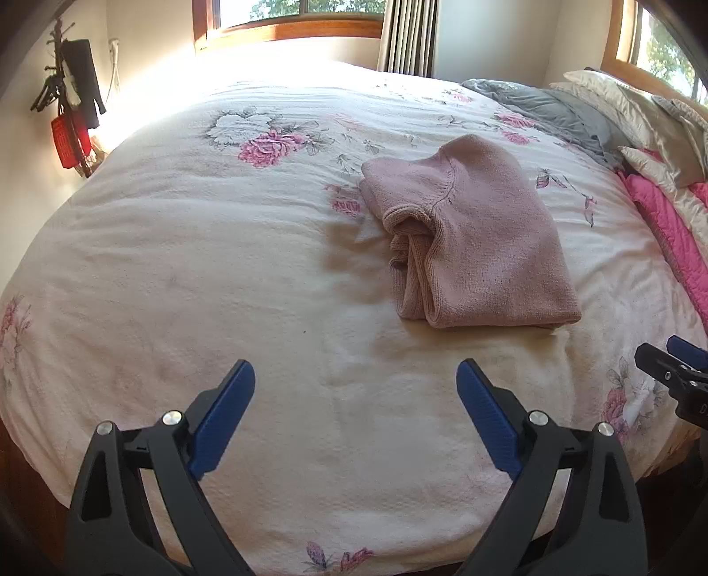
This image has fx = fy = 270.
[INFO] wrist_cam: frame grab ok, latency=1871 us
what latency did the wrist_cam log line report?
The wrist_cam line reported a latency of 1871 us.
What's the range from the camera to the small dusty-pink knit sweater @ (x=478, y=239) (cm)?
25.7
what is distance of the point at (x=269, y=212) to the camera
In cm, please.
27.9
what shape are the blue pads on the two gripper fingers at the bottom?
They're elongated strips with rounded ends.
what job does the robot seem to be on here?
It looks like it's folding or handling clothing on a bed.
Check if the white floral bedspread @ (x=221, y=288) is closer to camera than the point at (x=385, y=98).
Yes
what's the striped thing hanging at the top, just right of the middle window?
It's a curtain.
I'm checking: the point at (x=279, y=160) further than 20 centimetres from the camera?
Yes
